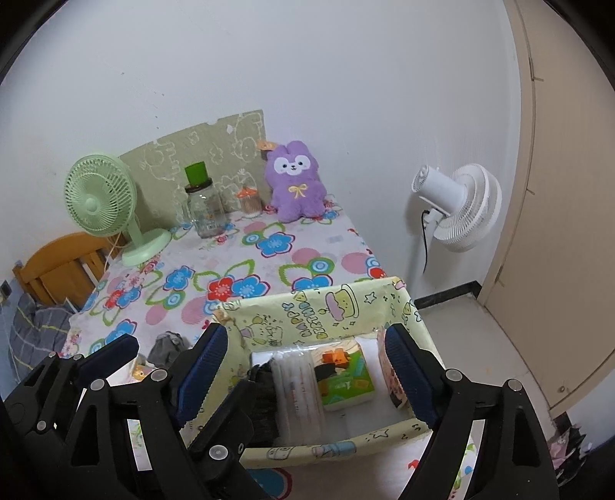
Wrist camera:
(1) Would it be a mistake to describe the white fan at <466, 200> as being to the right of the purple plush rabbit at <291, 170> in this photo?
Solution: No.
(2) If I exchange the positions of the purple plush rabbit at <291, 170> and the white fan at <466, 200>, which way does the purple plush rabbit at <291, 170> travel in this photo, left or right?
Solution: Right.
